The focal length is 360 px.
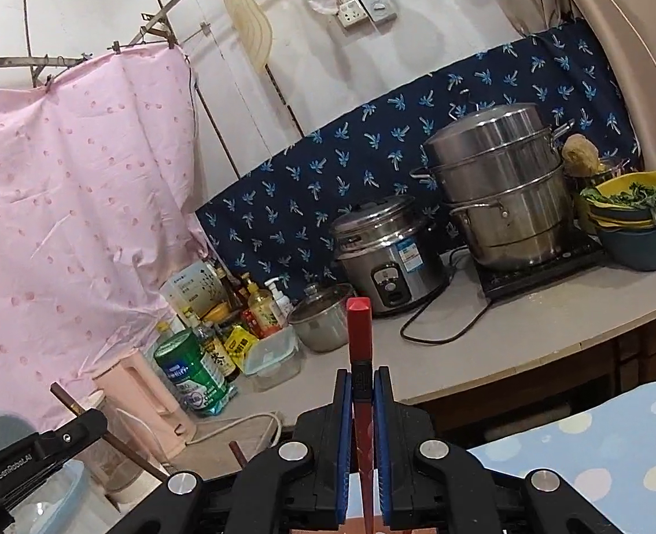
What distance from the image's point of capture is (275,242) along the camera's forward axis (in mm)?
1219

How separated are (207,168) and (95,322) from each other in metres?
0.739

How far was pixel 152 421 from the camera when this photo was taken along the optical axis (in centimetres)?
64.1

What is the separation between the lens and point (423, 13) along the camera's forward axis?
91.2cm

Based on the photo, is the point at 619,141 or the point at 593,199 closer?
the point at 593,199

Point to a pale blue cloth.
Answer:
(651, 483)

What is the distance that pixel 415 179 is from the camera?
1003 mm

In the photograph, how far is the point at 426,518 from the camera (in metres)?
0.059

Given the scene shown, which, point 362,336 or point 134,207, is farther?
point 134,207

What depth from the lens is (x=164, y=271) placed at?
1.085 metres

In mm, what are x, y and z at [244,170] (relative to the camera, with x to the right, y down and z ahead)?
(-306, -350, 1247)

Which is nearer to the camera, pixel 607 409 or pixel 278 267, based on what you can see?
pixel 607 409

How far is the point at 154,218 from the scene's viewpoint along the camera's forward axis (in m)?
1.032

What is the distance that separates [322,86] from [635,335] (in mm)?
1126

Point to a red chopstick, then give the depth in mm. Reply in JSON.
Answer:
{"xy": [359, 332], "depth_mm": 104}

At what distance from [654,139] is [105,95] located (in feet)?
5.296

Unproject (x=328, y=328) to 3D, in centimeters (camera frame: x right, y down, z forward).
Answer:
(0.1, 14.6, 84.8)

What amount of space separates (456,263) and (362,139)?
0.453 meters

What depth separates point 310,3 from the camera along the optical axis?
804 mm
